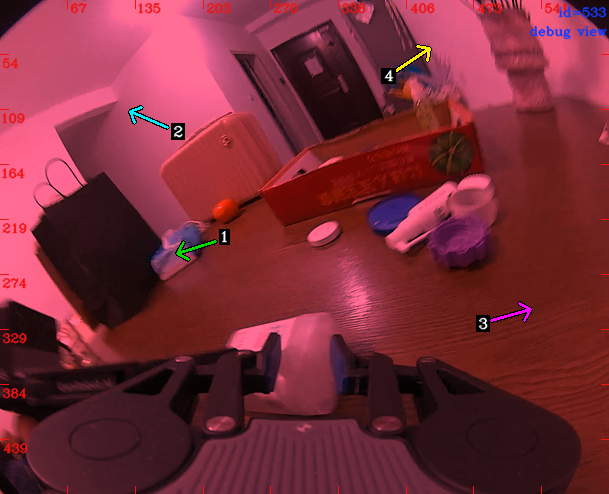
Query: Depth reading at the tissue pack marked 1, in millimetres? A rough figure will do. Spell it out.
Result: Five hundred eighty-one millimetres.
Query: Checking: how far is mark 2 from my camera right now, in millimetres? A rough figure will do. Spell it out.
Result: Two thousand six hundred fifty-seven millimetres.
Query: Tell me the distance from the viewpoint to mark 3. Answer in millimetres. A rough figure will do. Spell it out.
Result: One hundred forty-four millimetres.
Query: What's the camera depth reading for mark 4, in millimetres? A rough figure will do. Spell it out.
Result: One thousand six hundred eighty-one millimetres.
